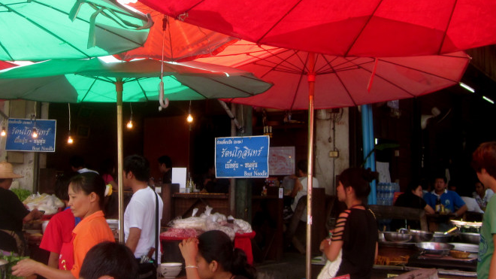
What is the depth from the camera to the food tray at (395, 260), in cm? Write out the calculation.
Edge pixels: (375, 260), (408, 260)
Physical size parallel to the image plane ≈ 33.1 cm
Apparent size = 408 − 375 = 33 px
Focal length ≈ 570 px
Depth = focal length × physical size / apparent size = 570 × 33.1 / 33 = 571.7 cm
